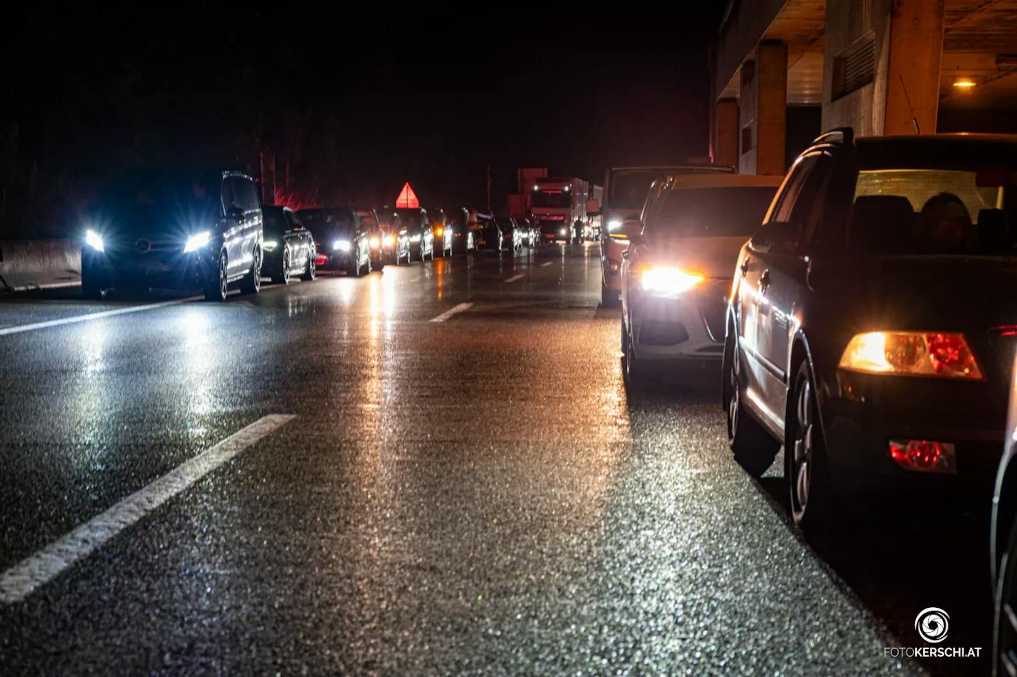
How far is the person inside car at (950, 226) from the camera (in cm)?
633.2
